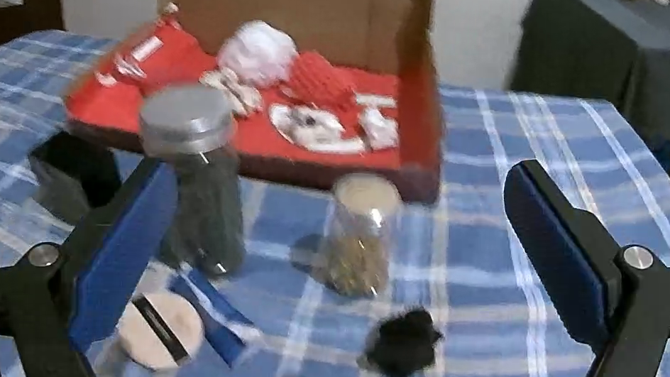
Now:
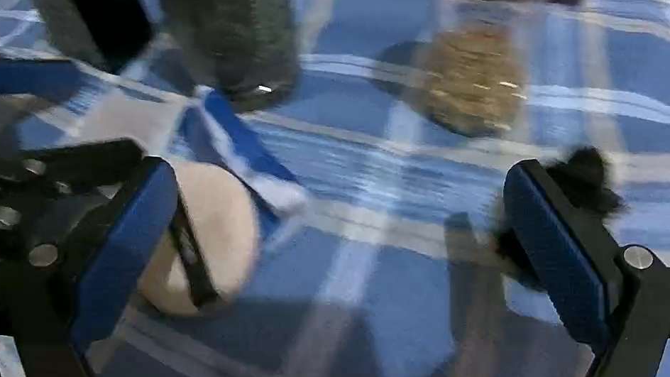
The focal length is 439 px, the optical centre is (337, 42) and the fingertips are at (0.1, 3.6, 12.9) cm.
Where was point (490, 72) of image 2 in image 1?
[365, 257]
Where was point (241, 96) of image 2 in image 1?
[209, 270]
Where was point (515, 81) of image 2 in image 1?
[381, 263]
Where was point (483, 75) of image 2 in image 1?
[361, 259]
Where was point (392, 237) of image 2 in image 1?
[309, 354]
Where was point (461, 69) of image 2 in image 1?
[347, 255]
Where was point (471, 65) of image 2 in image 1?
[354, 253]
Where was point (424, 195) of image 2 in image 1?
[327, 332]
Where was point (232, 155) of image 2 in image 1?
[213, 311]
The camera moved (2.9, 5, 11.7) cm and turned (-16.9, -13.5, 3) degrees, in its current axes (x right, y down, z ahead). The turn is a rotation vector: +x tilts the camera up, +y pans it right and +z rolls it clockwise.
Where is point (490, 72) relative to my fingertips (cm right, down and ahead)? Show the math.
Match in image 1: (365, 257)
Lens distortion: too large to triangulate
Depth by eye ≈ 15.3 cm
Right of the camera ≈ 5.5 cm
Down from the camera ≈ 1.1 cm
From the fingertips = (right, down, depth) - fingertips = (5.5, 1.1, 15.3) - (0.1, 3.6, 12.9) = (5.4, -2.5, 2.4) cm
Is that point where the fingertips would close? no
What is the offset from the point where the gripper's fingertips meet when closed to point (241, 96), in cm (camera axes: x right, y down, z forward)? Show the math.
Match in image 1: (209, 270)
Lens distortion: too large to triangulate
Depth by eye ≈ 18.8 cm
Right of the camera = (x - centre x) * depth / focal length = (241 - 337) * 18.8 / 439 = -4.1 cm
Down from the camera = (y - centre y) * depth / focal length = (96 - 42) * 18.8 / 439 = 2.3 cm
From the fingertips = (right, down, depth) - fingertips = (-4.1, 2.3, 18.8) - (0.1, 3.6, 12.9) = (-4.2, -1.3, 5.9) cm
Is that point where the fingertips would close? no
